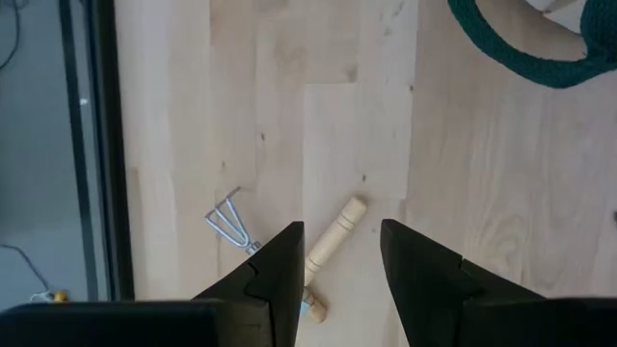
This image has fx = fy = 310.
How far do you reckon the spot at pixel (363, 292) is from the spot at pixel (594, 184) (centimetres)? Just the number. 20.0
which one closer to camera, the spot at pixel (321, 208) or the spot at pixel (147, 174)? spot at pixel (321, 208)
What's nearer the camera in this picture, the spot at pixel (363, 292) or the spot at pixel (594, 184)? spot at pixel (594, 184)
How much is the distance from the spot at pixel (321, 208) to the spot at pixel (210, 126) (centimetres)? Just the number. 13.6
